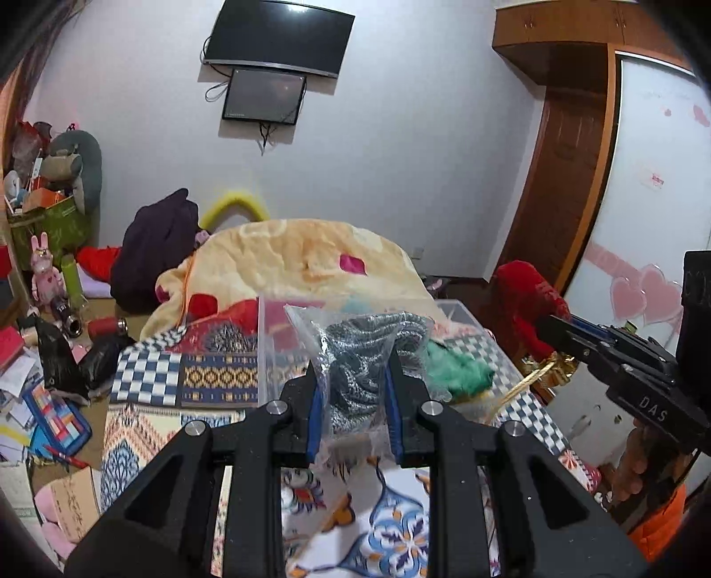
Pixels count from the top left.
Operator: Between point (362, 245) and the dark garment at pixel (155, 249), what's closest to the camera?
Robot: When point (362, 245) and the dark garment at pixel (155, 249) are compared by distance to the camera, the closer is the dark garment at pixel (155, 249).
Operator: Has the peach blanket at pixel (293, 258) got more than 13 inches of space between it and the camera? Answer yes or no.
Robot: yes
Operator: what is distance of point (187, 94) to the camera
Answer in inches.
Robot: Seen from the camera, point (187, 94) lies at a depth of 37.7 inches.
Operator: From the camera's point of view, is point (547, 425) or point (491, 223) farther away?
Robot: Depth comparison of point (491, 223) and point (547, 425): the farther is point (491, 223).
